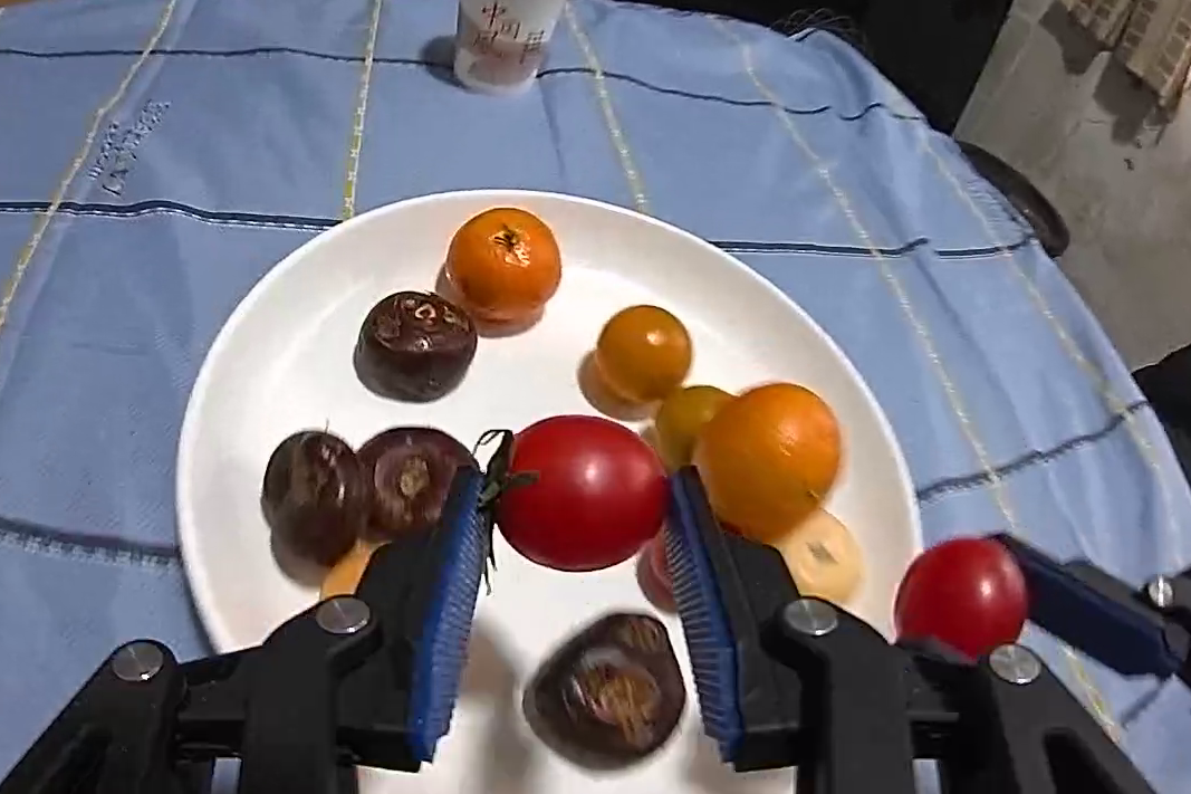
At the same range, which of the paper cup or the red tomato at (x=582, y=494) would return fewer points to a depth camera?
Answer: the red tomato
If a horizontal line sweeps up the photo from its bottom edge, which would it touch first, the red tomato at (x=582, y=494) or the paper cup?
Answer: the red tomato
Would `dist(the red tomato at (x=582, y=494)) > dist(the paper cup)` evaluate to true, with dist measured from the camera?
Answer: no
